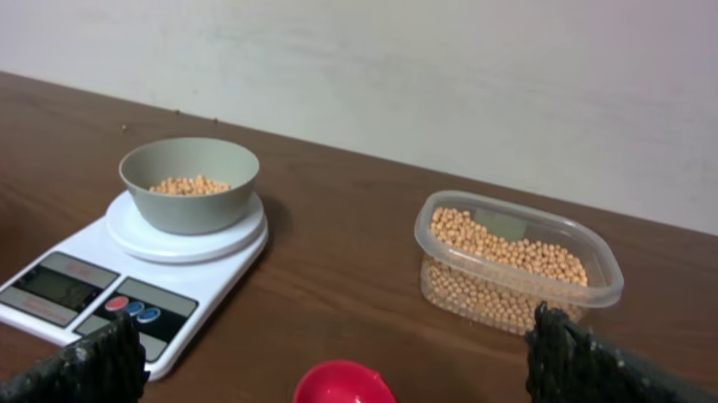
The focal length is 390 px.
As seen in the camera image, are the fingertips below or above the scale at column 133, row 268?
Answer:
below
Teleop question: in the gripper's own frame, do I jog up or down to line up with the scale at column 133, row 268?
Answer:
down
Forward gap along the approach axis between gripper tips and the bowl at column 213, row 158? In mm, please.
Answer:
about 313mm
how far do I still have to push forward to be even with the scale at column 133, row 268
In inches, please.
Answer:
about 7.6in
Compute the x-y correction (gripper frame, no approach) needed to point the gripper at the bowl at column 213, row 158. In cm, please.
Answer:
left 11.9cm, down 4.2cm
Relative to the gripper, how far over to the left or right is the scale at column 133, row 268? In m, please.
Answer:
left 0.158m
